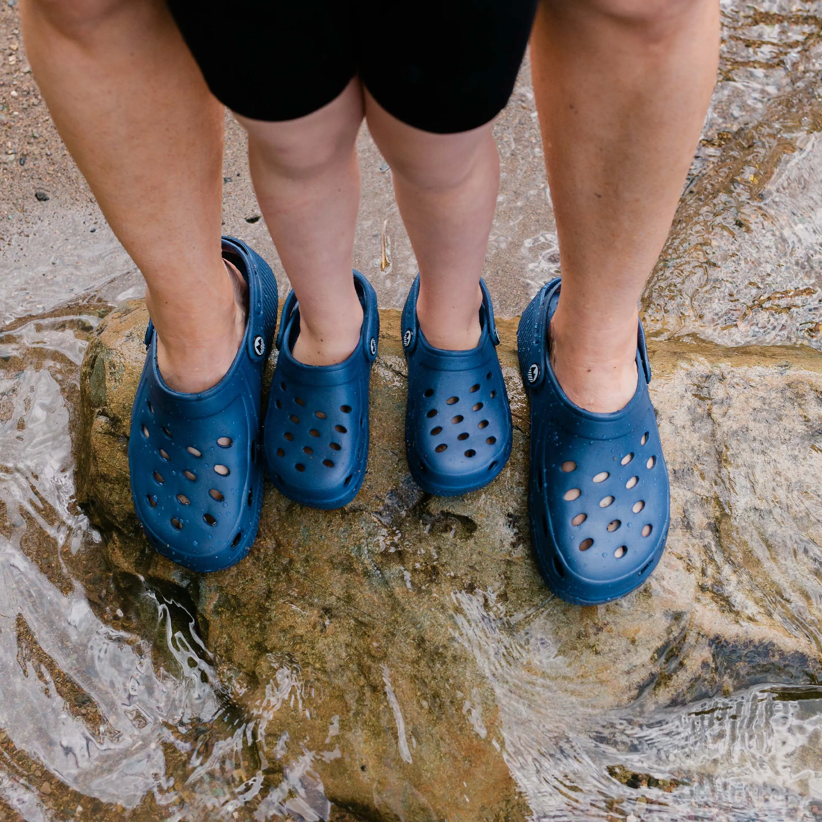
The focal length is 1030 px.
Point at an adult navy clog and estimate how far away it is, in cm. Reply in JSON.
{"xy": [205, 442], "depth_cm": 79.2}
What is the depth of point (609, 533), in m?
0.768
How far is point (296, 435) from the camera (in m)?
0.799
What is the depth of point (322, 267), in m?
0.713
